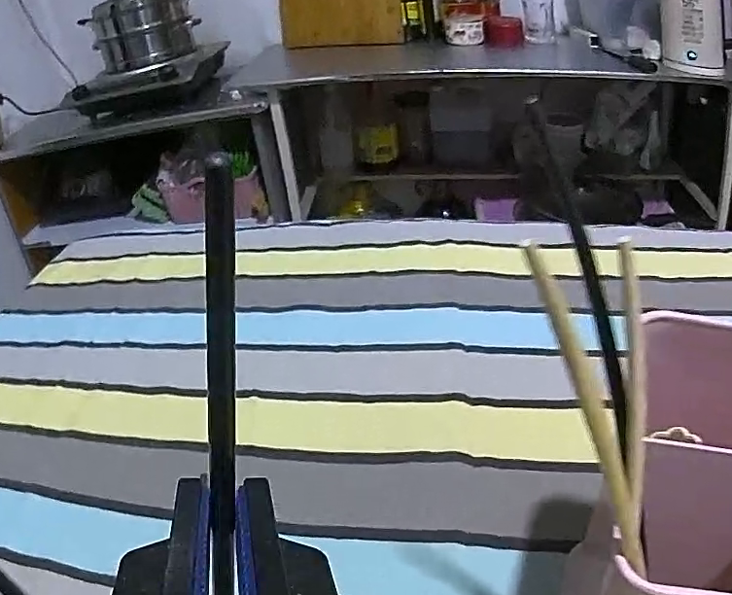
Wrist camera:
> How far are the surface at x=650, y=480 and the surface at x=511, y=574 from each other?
Looks like 11.8 cm.
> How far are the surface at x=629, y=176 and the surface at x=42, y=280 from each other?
Looks like 133.2 cm.
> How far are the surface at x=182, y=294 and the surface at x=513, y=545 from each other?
Looks like 35.9 cm.
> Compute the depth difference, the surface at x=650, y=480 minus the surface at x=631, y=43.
Close to -102.8 cm.
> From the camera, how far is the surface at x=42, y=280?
I'd say 56.6 cm.
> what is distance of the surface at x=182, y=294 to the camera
Depth: 51.3 cm.
